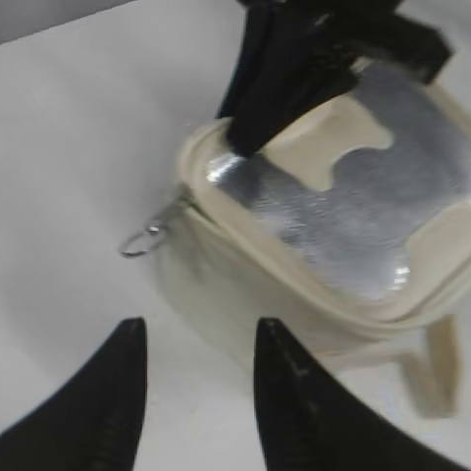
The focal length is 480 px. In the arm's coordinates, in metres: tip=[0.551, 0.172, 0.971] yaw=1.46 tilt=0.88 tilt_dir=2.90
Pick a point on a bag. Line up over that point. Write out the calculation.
Bag: pixel (347, 207)
Spot straight below the gripper: (141, 437)
Gap right in the image: about 0.098 m
Gap up in the image: about 0.107 m
Image right, in the arm's axes = (cos(yaw), sin(yaw)) = (cos(1.46), sin(1.46)) = (0.111, 0.994)
Image up, in the arm's axes = (-sin(yaw), cos(yaw)) = (-0.994, 0.111)
Move = gap right * image right + gap up * image up = 0.098 * (0.111, 0.994) + 0.107 * (-0.994, 0.111) = (-0.095, 0.109) m
Goal = tip + move = (0.551, 0.172) + (-0.095, 0.109) = (0.456, 0.281) m
Distance to move = sqrt((-0.095)^2 + 0.109^2) = 0.145 m
Already lined up (within 0.02 m)? 0.145 >= 0.02, so no
